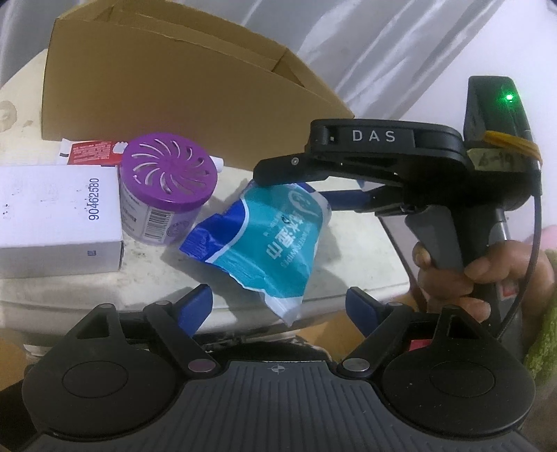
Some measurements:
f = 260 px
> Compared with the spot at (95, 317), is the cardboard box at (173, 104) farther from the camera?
yes
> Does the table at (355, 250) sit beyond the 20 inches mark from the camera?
no
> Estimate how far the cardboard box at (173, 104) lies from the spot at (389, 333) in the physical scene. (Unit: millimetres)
201 millimetres
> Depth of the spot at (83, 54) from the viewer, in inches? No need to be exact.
4 inches
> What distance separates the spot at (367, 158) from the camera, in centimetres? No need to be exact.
12 centimetres
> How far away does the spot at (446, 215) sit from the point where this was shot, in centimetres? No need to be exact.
14 centimetres
